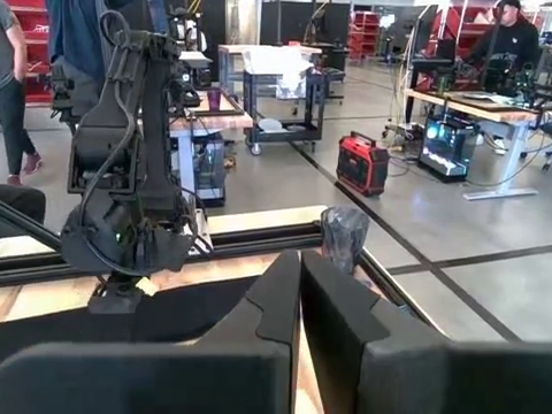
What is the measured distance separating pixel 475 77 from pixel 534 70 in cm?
47.4

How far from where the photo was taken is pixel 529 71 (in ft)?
10.342

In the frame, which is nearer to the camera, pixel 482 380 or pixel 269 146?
pixel 482 380

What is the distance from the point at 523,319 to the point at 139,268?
2.056m

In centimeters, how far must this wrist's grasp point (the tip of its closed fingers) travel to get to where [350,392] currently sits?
4.7

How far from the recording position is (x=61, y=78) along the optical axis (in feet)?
6.800

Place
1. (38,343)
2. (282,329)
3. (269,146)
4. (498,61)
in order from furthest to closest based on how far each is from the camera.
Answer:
(269,146), (498,61), (38,343), (282,329)

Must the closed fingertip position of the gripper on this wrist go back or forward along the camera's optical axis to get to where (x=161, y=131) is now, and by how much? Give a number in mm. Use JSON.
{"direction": "forward", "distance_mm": 501}

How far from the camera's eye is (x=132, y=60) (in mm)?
481

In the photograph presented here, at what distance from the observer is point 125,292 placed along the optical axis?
0.451 metres

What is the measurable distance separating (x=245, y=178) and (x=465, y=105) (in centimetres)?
198.4

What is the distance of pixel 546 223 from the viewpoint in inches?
111.01

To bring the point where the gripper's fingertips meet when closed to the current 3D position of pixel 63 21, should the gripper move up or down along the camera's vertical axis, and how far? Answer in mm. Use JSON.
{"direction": "up", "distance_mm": 1072}

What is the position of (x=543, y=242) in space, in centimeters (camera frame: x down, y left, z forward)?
(23.9, -181.9, 257.4)

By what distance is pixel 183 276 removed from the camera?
0.694 meters

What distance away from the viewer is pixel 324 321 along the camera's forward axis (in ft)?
0.256

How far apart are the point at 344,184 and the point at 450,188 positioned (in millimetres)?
953

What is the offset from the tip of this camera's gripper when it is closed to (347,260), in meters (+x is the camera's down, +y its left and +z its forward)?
(0.083, -0.128, 0.598)

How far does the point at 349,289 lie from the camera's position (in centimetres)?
7.9

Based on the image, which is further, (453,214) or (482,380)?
(453,214)

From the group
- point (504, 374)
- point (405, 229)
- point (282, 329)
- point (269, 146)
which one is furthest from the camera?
point (269, 146)

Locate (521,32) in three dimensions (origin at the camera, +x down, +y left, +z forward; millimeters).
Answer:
(-1613, -2272, 3473)

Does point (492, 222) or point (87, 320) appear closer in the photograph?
point (87, 320)

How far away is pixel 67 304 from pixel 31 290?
0.087 meters

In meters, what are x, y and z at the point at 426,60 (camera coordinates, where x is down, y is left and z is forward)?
(-1.464, -1.496, 3.730)

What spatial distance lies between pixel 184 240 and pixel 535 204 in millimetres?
3464

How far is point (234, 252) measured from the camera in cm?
75.6
